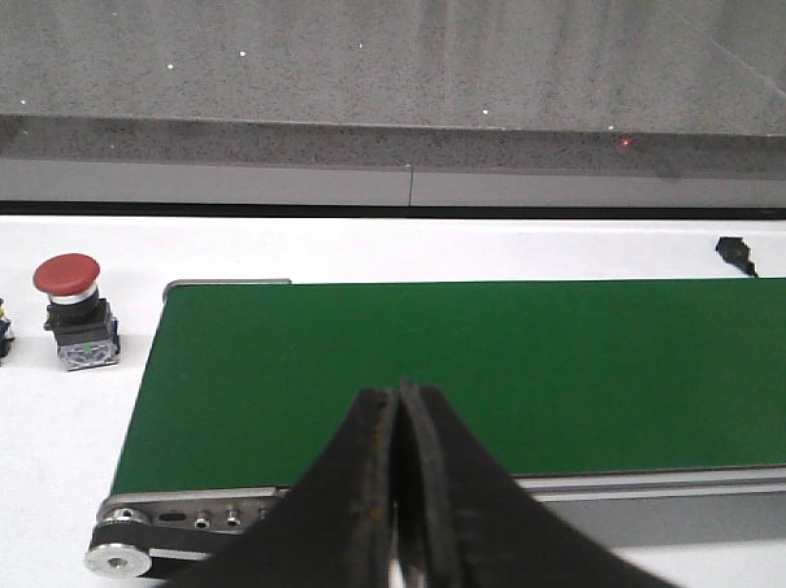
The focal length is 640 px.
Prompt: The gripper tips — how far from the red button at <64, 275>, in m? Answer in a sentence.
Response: The separation between the fingertips and the red button at <64, 275> measures 0.358 m.

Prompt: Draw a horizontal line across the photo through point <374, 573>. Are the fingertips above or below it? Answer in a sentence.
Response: In the photo, the fingertips are above point <374, 573>.

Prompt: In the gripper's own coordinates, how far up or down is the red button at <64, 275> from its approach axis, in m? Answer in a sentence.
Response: The TCP, moving up or down in gripper coordinates to center on the red button at <64, 275>, needs to go 0.065 m down.

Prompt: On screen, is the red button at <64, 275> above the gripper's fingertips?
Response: Yes.

